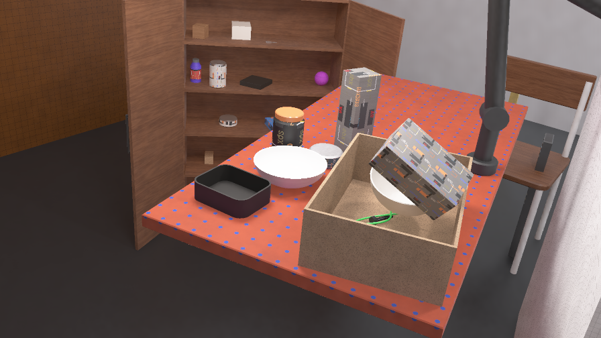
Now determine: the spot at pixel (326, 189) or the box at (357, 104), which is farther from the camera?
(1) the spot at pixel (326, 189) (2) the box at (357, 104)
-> 2
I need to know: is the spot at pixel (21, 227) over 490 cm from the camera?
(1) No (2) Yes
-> 1
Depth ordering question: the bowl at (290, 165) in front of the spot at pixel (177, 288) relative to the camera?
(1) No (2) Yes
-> 2
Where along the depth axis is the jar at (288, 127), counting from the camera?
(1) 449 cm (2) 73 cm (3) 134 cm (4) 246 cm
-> 3
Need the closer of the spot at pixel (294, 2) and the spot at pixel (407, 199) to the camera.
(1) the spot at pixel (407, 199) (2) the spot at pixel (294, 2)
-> 1
